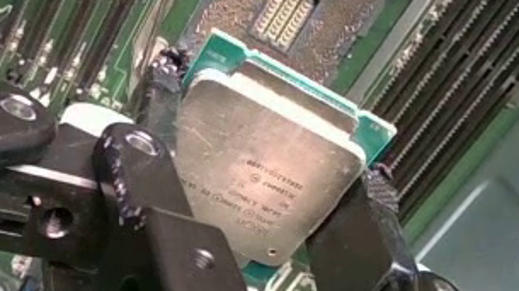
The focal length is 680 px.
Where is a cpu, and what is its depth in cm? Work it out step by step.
Pixel: (266, 176)
Endpoints: (177, 112), (336, 204)
Size in the image = √((336 - 177)² + (204 - 112)²) = 184 px
Actual size ≈ 4.2 cm
Depth = focal length · actual size / size in the image = 680 · 4.2 / 184 = 15.5 cm
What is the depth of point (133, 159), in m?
0.110
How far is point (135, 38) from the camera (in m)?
0.219
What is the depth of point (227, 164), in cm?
14.6
